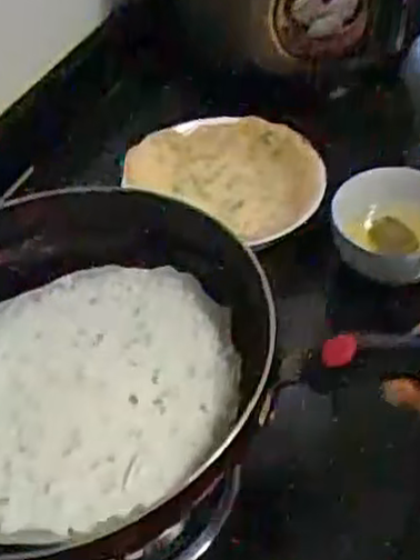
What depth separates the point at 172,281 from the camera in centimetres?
58.4

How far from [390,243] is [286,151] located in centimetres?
15.9

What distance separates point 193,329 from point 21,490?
15.7 cm

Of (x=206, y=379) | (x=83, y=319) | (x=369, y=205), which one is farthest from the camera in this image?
(x=369, y=205)

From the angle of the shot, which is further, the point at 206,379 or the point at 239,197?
the point at 239,197

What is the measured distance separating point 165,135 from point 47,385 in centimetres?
38.0

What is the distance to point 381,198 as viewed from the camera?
0.77 m

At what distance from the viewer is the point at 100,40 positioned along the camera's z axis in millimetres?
932

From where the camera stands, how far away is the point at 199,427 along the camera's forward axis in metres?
0.50

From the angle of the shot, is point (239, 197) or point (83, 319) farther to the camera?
point (239, 197)

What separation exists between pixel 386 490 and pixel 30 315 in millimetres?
290

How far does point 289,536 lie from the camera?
471mm

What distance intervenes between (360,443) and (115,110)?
0.63 meters

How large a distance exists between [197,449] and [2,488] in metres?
0.12

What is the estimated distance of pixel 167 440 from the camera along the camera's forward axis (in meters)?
0.50

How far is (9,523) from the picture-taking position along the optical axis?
1.546 ft

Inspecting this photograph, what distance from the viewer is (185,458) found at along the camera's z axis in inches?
19.27

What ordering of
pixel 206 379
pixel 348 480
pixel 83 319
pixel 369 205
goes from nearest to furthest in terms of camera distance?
pixel 348 480, pixel 206 379, pixel 83 319, pixel 369 205

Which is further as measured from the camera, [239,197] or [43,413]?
[239,197]

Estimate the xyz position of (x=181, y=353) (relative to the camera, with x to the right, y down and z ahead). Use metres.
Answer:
(-0.019, 0.052, 0.541)

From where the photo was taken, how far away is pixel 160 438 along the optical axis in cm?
50.6

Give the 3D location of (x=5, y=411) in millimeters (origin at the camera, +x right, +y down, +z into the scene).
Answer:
(-139, 91, 539)

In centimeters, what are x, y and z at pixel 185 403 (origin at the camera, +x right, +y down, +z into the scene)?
(-1.7, 8.3, 51.3)
